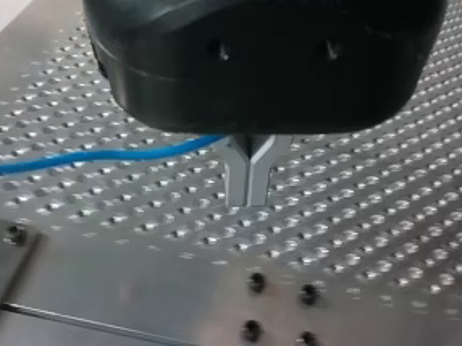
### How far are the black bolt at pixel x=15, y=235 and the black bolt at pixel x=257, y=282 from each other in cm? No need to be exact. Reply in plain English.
About 14 centimetres, straight-line.

